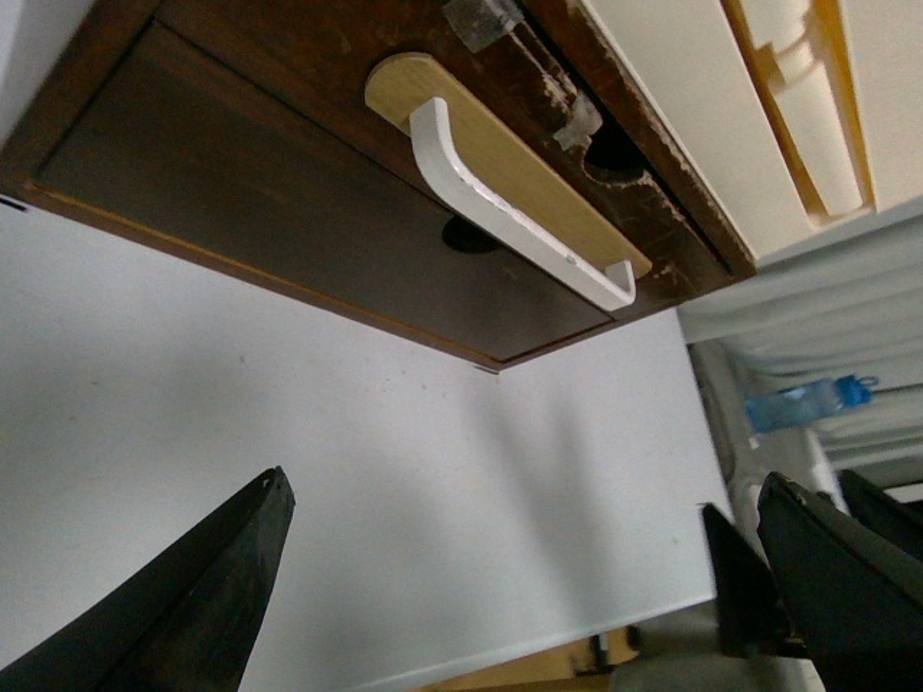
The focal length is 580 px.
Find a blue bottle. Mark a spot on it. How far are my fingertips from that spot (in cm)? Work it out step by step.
Where the fingertips would meet: pixel (511, 475), depth ~ 10.2 cm
Blue bottle: pixel (808, 405), depth ~ 92.9 cm
Ahead = object depth - fingertip depth = 92.9 - 10.2 = 82.7 cm
Right of the fingertips ~ 55.6 cm
Down from the fingertips ~ 6.2 cm
Distance = sqrt(ahead**2 + right**2 + down**2) = sqrt(82.7**2 + 55.6**2 + 6.2**2) = 99.8 cm
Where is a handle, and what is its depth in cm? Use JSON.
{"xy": [505, 218], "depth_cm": 22.1}
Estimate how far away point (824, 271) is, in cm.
77.6
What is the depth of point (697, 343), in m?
0.911
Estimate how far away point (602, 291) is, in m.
0.284
